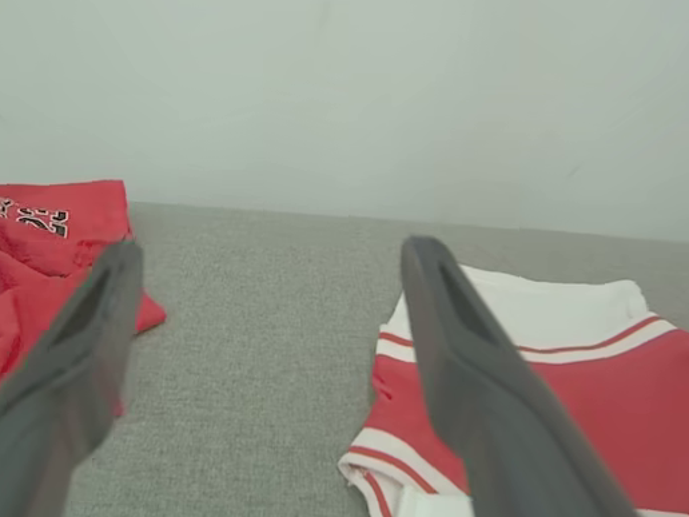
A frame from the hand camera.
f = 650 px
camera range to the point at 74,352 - 8.1 cm.
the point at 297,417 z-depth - 29.6 cm.
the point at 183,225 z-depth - 46.6 cm.
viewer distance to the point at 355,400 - 31.0 cm.
